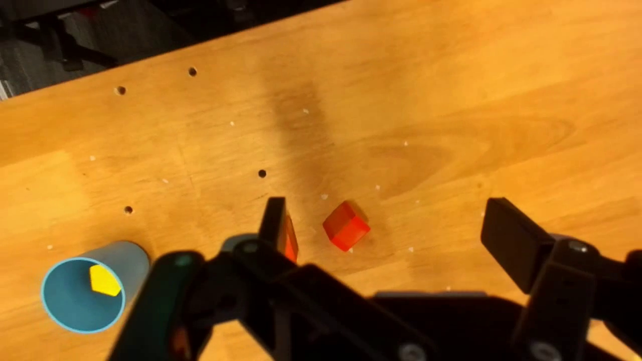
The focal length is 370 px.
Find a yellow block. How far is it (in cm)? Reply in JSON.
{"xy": [104, 282], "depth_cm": 40.7}
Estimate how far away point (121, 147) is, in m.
0.423
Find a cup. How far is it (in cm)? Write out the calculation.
Location: (131, 260)
Opposite edges: (86, 253), (111, 326)
Span in pixels = √((111 − 86)² + (326 − 253)²) = 77 px
Real span ≈ 7.9 cm
Distance from the camera = focal length × real span ÷ span in pixels = 370 × 7.9 ÷ 77 = 38.0 cm
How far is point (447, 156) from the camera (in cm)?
43.3
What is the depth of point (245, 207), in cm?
43.7
